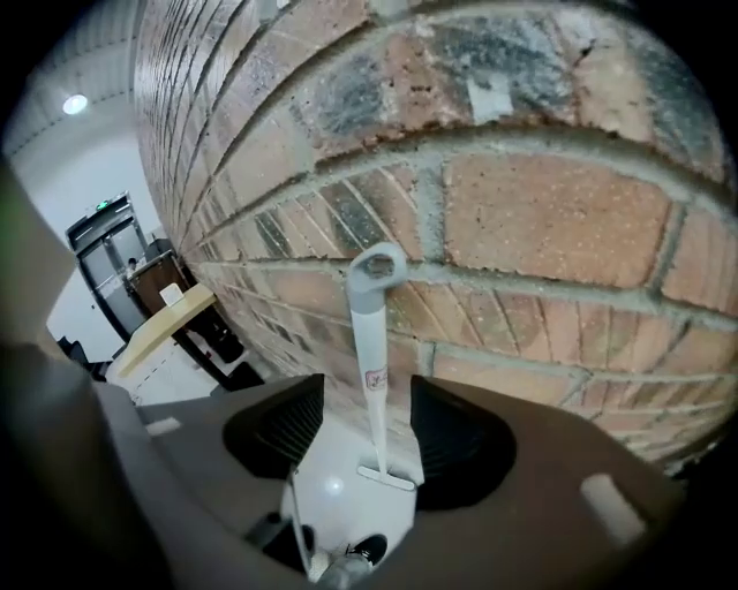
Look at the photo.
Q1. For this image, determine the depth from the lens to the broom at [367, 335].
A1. 11.1 centimeters

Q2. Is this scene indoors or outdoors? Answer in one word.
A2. Indoors

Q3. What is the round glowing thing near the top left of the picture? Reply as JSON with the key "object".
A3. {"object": "ceiling light"}

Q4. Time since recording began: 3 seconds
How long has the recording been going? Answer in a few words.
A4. 3 seconds

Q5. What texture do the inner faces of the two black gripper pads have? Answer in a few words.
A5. Ridged, with parallel grooves

